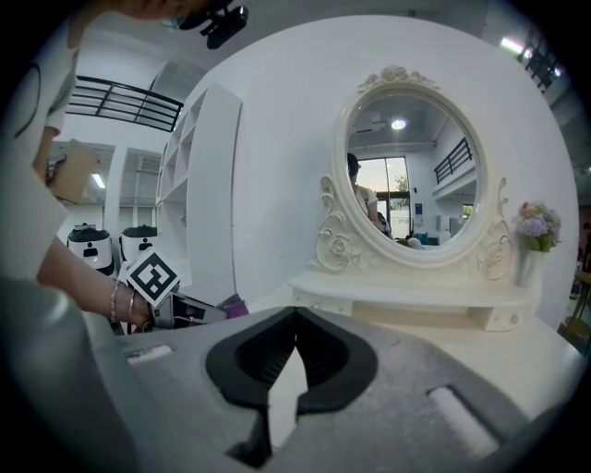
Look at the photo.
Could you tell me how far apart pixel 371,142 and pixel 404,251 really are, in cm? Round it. 39
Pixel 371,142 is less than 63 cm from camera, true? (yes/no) yes
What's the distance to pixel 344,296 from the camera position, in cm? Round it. 31
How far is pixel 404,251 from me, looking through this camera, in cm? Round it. 33
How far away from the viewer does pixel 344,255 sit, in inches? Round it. 16
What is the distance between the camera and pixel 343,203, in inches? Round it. 16
